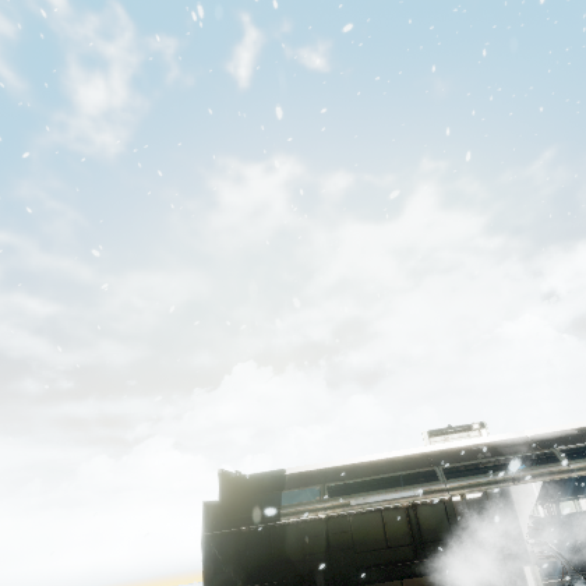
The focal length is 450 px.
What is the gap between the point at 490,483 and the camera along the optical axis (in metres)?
12.1

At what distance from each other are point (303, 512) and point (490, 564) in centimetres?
526

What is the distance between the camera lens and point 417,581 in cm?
1087

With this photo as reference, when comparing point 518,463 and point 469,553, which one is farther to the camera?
point 518,463

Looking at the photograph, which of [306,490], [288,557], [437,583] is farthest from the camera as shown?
[306,490]

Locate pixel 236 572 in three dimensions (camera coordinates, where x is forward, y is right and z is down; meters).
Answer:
(11.67, -1.53, 7.88)

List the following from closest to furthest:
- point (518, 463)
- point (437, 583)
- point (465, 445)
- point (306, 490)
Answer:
point (437, 583) < point (306, 490) < point (465, 445) < point (518, 463)

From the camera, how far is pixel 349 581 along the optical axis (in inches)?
438

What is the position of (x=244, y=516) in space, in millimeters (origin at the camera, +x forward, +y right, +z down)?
(12832, -1403, 6874)

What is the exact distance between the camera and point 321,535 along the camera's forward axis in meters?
11.8

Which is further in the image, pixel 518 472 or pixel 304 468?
pixel 304 468

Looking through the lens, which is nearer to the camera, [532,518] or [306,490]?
[532,518]

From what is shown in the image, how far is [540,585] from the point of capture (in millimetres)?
10472

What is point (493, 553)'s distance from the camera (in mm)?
11046

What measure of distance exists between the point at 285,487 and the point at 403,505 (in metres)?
4.43

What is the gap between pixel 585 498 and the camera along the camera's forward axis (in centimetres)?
1802

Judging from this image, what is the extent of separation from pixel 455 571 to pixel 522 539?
76.2 inches

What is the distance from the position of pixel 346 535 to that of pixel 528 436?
7756mm

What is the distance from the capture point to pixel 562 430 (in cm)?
1462

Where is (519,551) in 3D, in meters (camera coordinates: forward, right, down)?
(10.58, 5.90, 6.81)

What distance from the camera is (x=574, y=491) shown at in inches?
719

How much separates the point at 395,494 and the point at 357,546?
1.84 meters

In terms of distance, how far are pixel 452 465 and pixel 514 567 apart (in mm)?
3171
